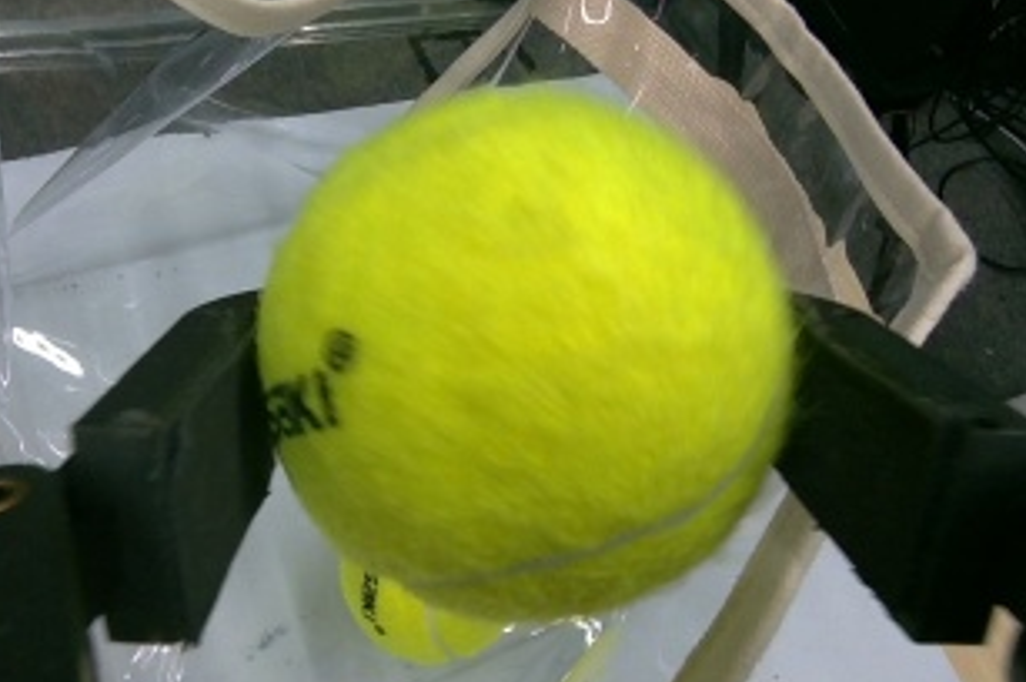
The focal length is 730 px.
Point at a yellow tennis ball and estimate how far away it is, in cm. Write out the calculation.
Location: (426, 636)
Edge pixels: (345, 598), (474, 651)
Span in pixels = sqrt((474 - 345)^2 + (651 - 598)^2) = 139 px
Actual span: about 4.6 cm
Distance from the camera = focal length * actual span / span in pixels = 730 * 4.6 / 139 = 24.2 cm
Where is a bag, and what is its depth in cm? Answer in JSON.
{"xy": [41, 259], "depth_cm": 30.4}
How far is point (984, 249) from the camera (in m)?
1.350
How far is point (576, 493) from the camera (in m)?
0.068
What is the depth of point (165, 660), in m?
0.254
